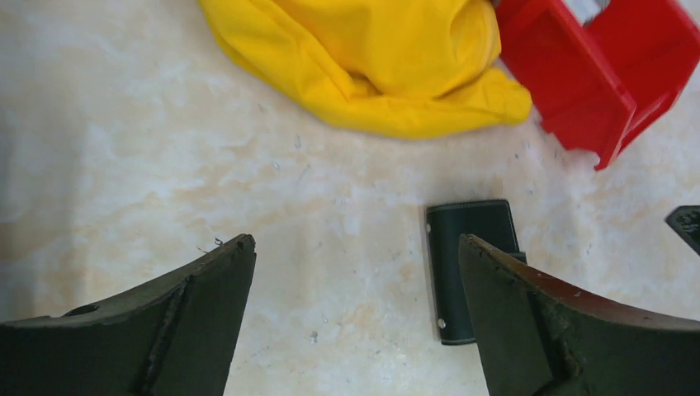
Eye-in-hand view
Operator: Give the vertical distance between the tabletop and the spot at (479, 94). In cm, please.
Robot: 5.2
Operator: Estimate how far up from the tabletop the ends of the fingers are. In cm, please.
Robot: 12.1
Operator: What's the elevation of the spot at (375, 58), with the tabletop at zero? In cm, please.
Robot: 4.7
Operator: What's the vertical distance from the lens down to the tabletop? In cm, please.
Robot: 26.7
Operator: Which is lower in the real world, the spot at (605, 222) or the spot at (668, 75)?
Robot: spot at (605, 222)
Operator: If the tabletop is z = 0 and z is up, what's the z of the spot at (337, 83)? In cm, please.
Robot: 3.3
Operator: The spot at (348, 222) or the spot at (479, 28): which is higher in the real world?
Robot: spot at (479, 28)
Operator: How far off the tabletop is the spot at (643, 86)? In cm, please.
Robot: 3.0
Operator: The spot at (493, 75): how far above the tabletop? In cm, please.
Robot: 4.8
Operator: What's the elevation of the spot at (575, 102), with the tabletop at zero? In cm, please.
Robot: 4.2
